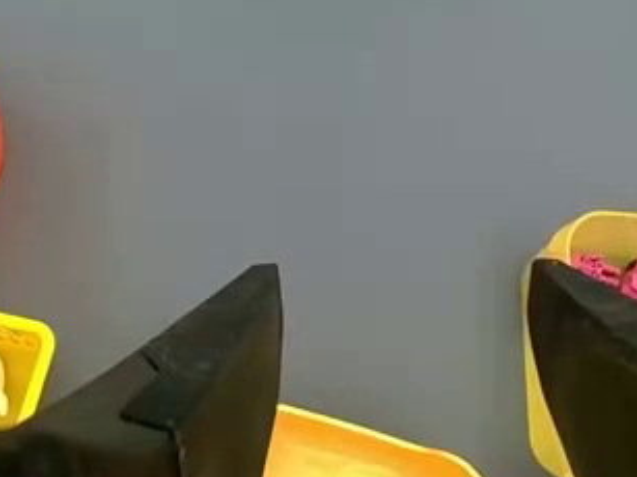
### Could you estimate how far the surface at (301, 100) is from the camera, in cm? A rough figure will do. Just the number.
36

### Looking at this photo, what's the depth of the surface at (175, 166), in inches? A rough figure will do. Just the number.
14

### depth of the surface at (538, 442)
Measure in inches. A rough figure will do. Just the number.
13

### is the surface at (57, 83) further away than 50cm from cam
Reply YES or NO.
NO

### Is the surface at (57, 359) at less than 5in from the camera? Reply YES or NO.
NO

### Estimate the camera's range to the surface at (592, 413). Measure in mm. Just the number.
86

